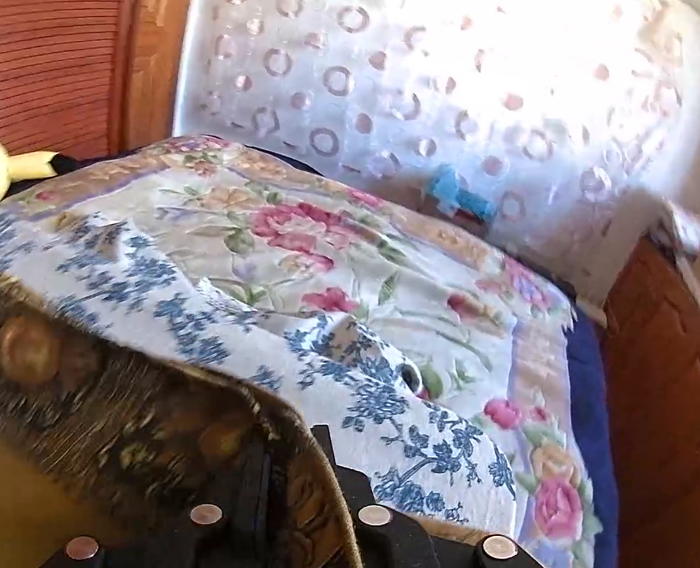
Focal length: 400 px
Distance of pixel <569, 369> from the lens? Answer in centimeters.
83.8
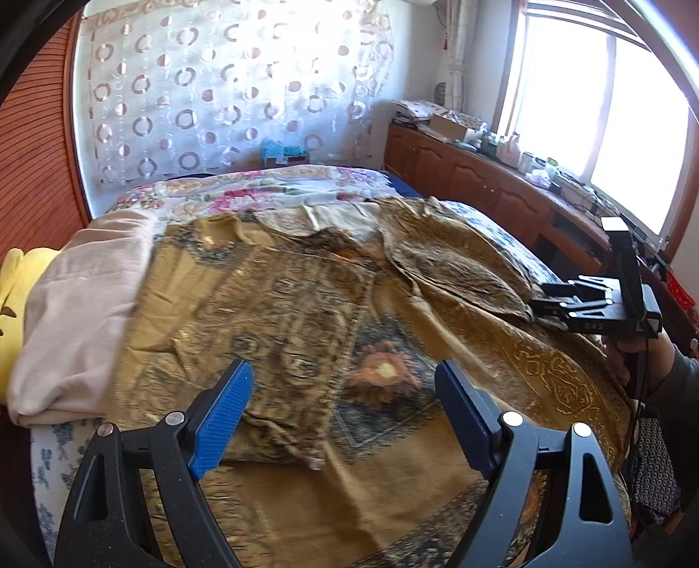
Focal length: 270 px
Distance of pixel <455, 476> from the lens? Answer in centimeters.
13.2
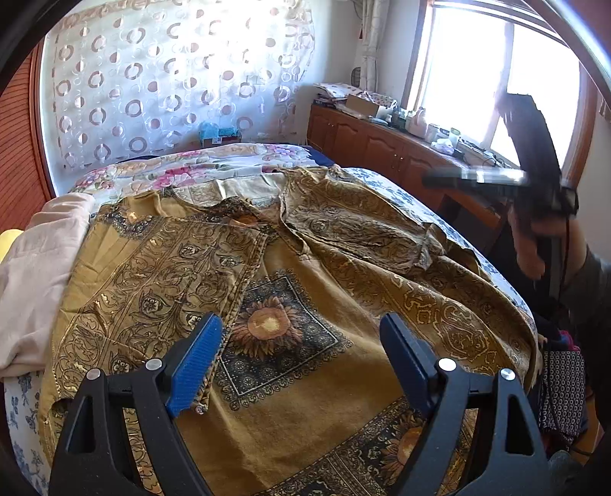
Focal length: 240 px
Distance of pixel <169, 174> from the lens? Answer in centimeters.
93.1
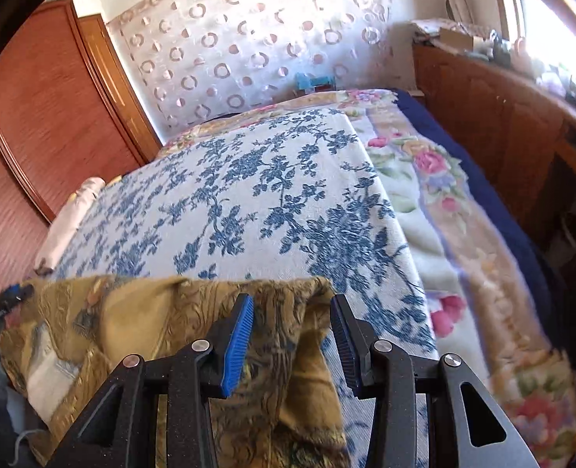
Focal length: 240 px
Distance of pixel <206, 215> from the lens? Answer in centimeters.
23.2
